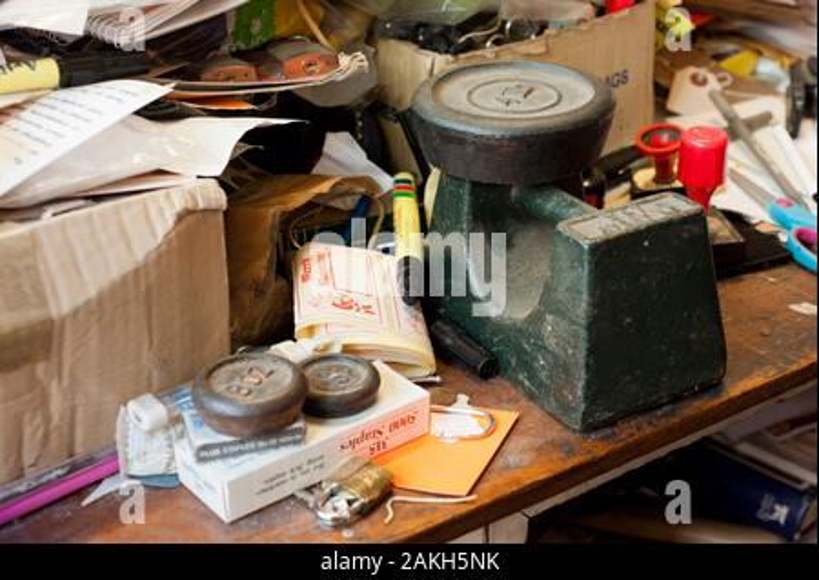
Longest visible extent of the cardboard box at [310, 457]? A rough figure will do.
132mm
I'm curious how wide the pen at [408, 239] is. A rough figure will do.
14mm
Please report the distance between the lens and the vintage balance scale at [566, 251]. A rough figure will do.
909mm
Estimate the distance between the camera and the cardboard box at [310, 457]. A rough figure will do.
889mm
